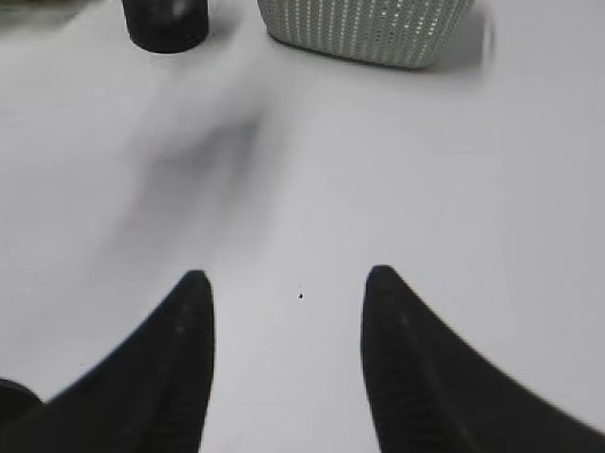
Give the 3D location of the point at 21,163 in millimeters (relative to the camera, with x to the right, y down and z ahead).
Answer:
(-207, -47, 413)

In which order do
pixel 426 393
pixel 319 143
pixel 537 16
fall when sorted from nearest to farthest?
pixel 426 393 → pixel 319 143 → pixel 537 16

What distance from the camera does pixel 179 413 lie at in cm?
8.9

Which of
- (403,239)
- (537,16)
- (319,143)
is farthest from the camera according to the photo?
(537,16)

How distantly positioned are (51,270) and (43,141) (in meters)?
0.12

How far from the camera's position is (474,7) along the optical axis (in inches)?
22.19

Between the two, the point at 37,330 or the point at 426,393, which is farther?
the point at 37,330

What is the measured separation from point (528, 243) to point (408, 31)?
19.7cm

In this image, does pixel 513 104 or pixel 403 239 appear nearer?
pixel 403 239

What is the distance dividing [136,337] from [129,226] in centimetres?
31.2

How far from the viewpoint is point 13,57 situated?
478 mm

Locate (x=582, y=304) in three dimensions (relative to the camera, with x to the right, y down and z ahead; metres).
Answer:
(0.182, 0.050, 0.374)

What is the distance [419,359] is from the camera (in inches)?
3.34

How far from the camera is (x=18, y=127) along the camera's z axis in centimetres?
43.3

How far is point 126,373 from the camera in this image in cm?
8.0

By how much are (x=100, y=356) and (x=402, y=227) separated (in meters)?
0.21

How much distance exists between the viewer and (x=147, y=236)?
0.38m

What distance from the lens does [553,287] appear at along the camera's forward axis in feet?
1.25

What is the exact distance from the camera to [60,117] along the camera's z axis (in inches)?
17.39

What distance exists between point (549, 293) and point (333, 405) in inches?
6.46

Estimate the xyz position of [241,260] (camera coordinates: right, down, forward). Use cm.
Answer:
(-4.1, 2.3, 37.7)

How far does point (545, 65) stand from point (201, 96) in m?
0.31

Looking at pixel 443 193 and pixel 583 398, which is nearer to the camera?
pixel 583 398
